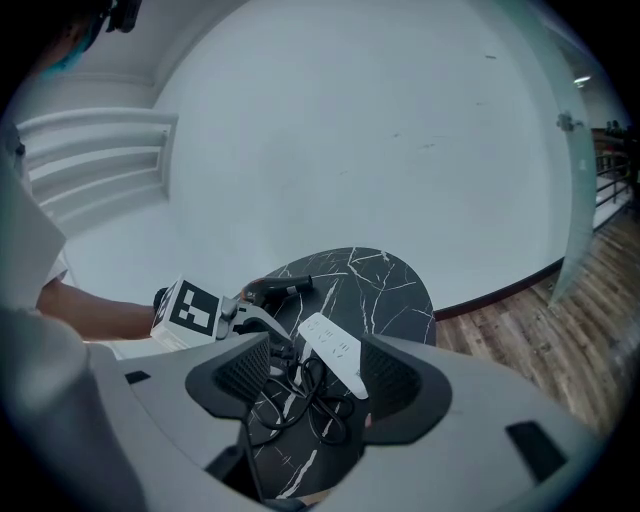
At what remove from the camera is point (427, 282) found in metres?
0.677

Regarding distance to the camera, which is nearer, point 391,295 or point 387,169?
point 391,295

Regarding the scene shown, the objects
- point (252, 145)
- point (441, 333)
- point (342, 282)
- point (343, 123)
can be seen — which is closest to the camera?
point (342, 282)

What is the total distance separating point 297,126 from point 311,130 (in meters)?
0.067

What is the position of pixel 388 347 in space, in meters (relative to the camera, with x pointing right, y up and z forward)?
(0.033, -0.045, 0.065)

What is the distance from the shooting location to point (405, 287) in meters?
0.270

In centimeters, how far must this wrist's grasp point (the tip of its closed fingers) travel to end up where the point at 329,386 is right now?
13.0

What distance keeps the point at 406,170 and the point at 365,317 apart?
1.925 ft

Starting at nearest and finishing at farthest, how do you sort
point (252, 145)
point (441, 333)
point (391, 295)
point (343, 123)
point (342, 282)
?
1. point (391, 295)
2. point (342, 282)
3. point (343, 123)
4. point (252, 145)
5. point (441, 333)

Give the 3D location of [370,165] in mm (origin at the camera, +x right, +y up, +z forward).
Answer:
(199, 372, 536)

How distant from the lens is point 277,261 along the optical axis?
2.687ft

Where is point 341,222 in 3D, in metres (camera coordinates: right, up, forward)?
(0.091, 0.158, 0.660)

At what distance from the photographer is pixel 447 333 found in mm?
686

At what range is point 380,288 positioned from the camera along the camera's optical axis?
0.301 m

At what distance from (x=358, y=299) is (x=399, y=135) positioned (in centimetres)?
63.2

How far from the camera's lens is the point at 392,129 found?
1.487 feet

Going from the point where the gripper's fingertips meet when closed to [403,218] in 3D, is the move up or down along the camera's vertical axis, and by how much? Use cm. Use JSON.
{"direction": "up", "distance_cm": 22.2}

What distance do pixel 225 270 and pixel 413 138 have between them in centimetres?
127.3

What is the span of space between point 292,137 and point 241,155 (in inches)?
11.04

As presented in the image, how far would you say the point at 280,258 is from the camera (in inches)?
31.73

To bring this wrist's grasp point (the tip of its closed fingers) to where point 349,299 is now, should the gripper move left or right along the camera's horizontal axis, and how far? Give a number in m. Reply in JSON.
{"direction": "right", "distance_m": 0.068}

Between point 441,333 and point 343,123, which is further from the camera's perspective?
point 441,333

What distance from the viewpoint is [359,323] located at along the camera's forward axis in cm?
24.3

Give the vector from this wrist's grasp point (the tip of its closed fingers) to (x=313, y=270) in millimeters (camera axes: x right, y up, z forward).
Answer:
(-20, 8, 427)

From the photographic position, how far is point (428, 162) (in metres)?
0.470

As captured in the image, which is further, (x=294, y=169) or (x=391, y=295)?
(x=294, y=169)

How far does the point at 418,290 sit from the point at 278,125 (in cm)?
79.9
